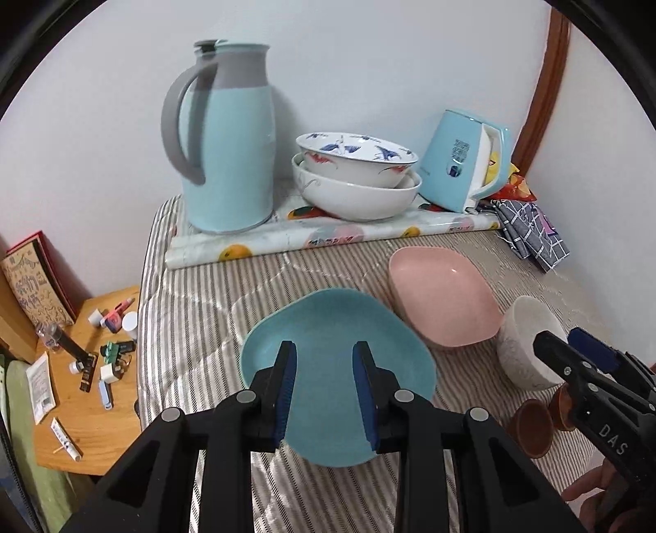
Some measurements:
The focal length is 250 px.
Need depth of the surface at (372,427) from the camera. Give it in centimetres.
Around 6.7cm.
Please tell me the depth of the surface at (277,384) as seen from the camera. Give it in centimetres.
Approximately 8.3cm.
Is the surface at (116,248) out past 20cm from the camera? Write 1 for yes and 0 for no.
1
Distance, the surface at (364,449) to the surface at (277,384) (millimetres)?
Straight line: 122mm.
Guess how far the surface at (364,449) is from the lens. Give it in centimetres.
15.6cm or so.
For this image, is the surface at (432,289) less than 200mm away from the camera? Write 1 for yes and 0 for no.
0
